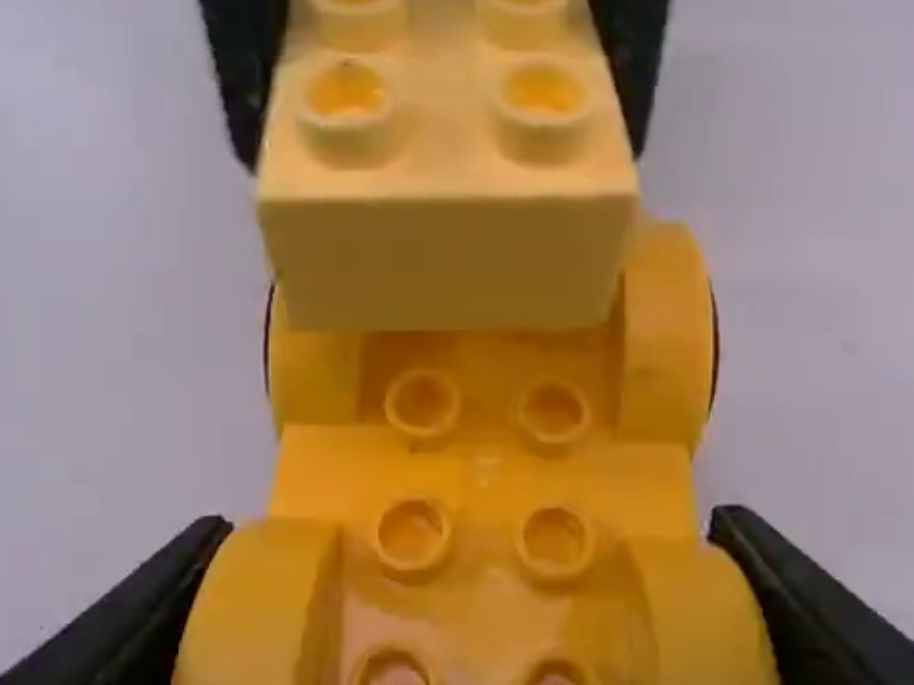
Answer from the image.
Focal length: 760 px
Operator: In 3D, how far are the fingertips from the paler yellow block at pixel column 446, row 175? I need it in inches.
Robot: 2.1
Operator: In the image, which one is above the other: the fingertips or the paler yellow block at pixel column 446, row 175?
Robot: the paler yellow block at pixel column 446, row 175
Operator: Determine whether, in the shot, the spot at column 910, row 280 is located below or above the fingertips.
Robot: above
